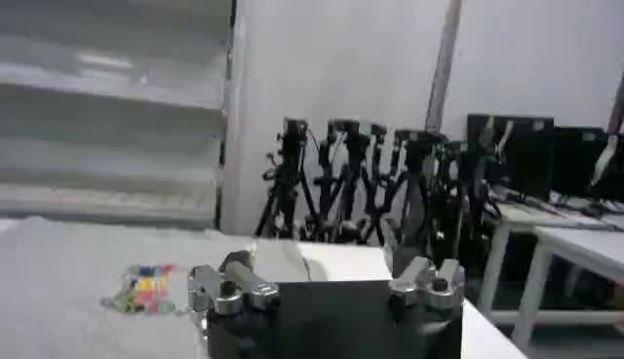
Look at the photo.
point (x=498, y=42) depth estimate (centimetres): 179
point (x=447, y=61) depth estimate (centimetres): 176
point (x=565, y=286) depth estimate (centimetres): 171
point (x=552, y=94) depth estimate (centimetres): 192
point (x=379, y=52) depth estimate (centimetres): 168
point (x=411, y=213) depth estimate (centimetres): 134
